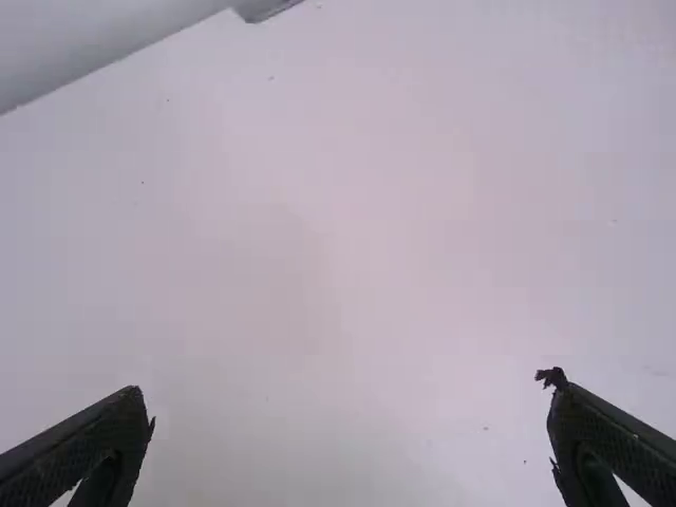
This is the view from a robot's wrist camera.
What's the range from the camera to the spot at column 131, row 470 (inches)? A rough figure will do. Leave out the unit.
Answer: 3
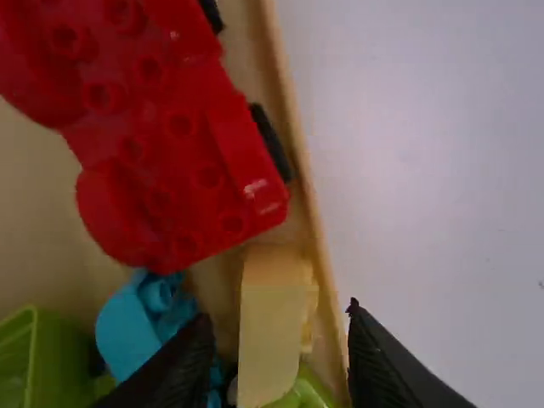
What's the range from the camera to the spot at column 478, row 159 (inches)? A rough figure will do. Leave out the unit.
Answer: 5
